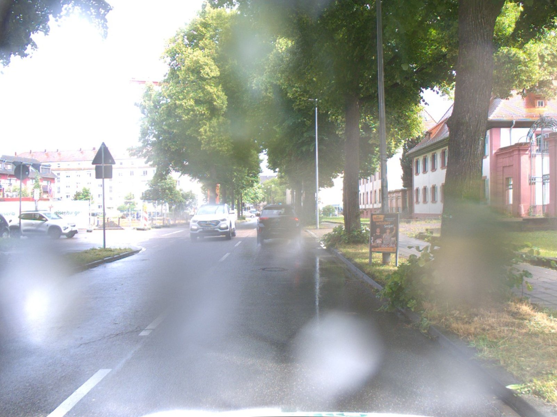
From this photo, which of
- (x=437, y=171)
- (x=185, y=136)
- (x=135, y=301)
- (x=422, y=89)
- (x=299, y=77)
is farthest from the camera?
(x=437, y=171)

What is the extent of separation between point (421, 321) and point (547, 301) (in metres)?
1.93

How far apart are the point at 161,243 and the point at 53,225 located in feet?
28.2

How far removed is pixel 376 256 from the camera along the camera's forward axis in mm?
14941

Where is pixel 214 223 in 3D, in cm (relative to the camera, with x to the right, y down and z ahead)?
(-298, 67, 2645)

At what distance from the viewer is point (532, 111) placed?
128ft

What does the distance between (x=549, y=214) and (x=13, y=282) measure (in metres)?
28.4

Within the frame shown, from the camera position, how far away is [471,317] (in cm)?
684

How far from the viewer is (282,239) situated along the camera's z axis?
21.6 m

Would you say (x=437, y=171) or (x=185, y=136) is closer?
(x=185, y=136)

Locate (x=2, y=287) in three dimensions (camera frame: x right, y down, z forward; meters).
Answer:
(-5.07, 1.38, 10.51)

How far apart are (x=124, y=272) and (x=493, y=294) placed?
8790mm

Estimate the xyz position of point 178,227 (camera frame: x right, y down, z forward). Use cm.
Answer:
(-808, 142, 4550)

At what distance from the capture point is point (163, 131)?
147 ft

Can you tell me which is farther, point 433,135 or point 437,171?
point 433,135

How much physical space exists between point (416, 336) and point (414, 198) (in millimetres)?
55342

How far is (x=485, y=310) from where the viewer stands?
6.92 m

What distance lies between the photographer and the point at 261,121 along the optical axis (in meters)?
53.5

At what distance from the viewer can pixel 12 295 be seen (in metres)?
10.6

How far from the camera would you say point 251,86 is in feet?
140

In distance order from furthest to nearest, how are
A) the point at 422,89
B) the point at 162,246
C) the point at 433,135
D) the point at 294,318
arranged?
the point at 433,135
the point at 162,246
the point at 422,89
the point at 294,318

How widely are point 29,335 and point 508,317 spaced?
230 inches

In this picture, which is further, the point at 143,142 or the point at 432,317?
the point at 143,142
